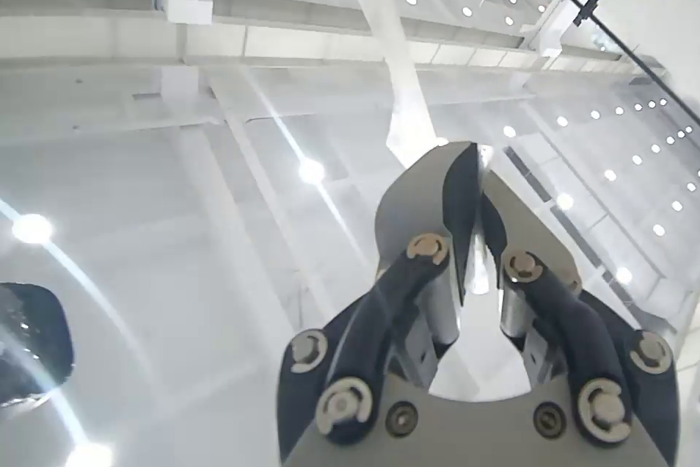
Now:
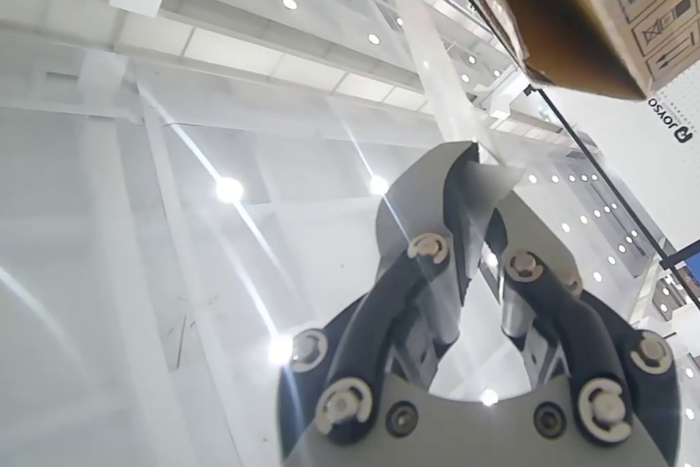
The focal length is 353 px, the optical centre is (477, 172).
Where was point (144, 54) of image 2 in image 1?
[211, 62]
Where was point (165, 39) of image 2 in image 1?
[224, 43]
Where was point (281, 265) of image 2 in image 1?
[367, 232]
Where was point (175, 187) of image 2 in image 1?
[265, 176]
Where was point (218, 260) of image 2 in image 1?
[314, 234]
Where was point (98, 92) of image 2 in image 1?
[182, 104]
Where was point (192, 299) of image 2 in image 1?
[300, 270]
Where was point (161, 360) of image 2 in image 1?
[286, 323]
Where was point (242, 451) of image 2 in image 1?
hidden
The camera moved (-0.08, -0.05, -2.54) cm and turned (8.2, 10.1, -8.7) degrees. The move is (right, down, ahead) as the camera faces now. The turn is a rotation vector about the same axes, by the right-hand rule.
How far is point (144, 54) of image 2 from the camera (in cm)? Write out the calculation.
In image 1: (211, 62)
Lens distortion: too large to triangulate
Depth ≈ 420.2 cm
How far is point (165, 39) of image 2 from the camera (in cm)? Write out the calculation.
In image 1: (224, 43)
Lens distortion: too large to triangulate
Depth ≈ 417.4 cm
